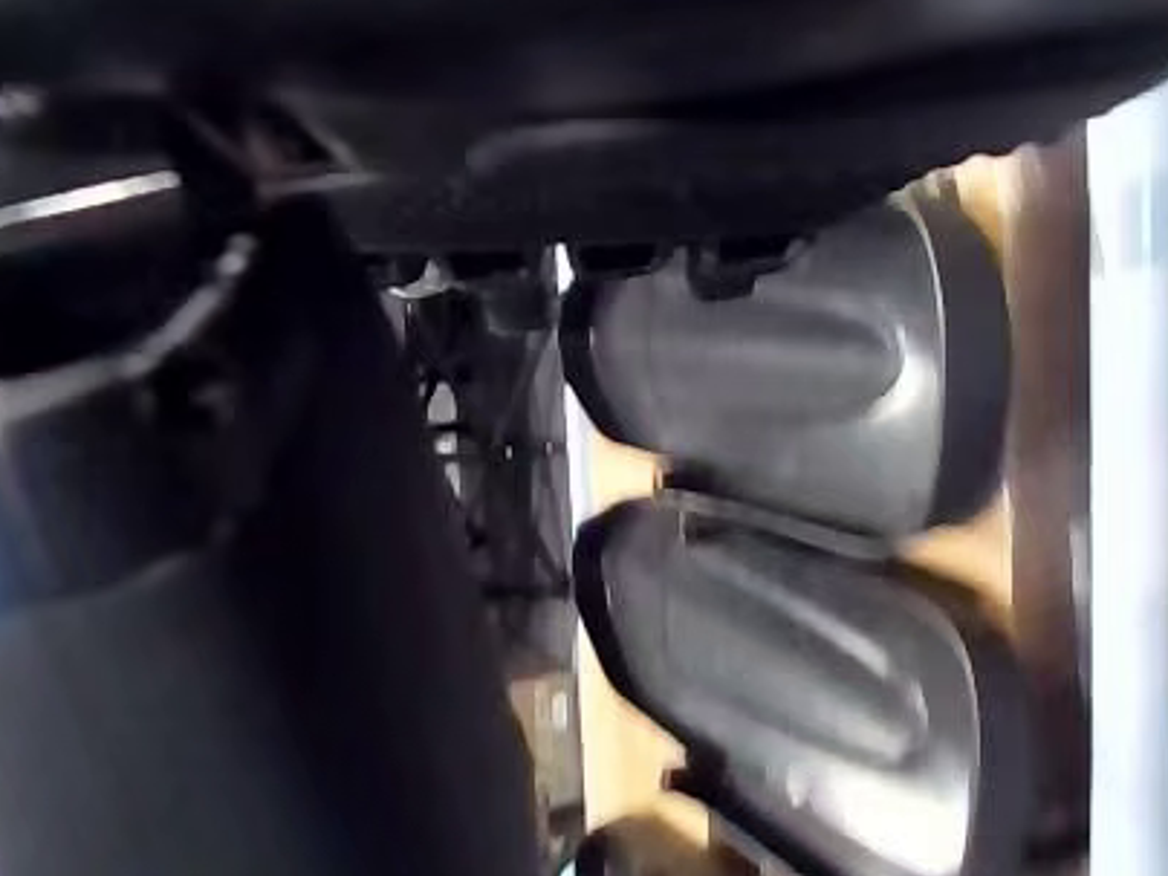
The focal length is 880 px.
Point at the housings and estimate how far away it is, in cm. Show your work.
Pixel: (784, 675)
Endpoints: (600, 514), (1023, 845)
Span in the image = √((1023 - 600)² + (845 - 514)²) = 537 px
Actual span ≈ 23.8 cm
Depth = focal length × actual span / span in the image = 880 × 23.8 / 537 = 39.0 cm
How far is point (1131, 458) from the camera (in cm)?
28.2
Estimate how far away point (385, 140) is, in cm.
6.4
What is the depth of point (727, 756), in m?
0.413
